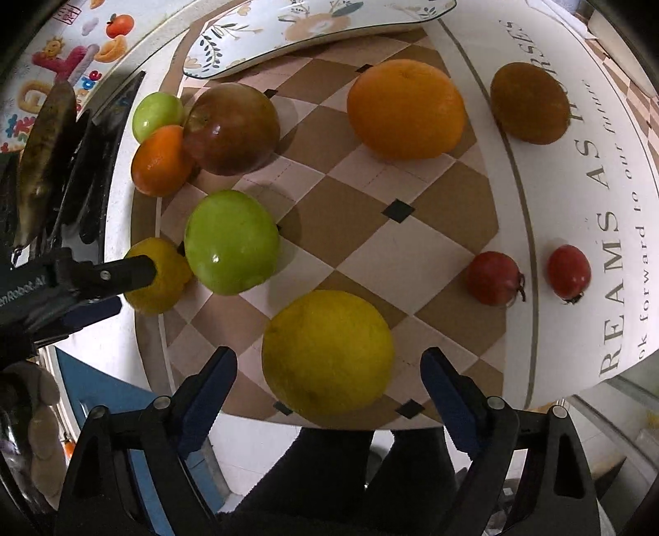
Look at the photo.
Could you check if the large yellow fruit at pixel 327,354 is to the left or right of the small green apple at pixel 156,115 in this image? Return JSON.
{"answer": "right"}
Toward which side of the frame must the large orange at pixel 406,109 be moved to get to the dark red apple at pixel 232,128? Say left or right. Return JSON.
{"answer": "left"}
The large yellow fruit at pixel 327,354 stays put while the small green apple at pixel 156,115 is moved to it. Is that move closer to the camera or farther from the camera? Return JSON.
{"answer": "closer"}
